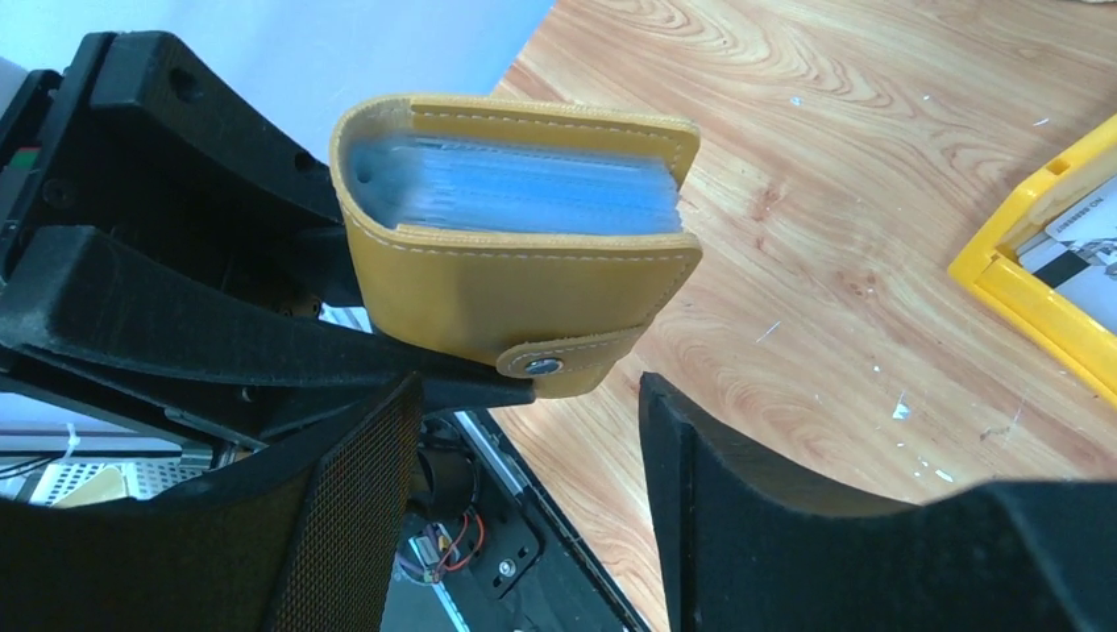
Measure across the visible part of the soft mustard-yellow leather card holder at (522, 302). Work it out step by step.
Actual span ≈ 6.6 cm
Opposite edges: (348, 234), (697, 262)
Span in pixels = √((697 − 348)² + (262 − 234)²) = 350 px
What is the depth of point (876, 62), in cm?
39.3
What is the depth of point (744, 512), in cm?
6.7
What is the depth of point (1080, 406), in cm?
30.0
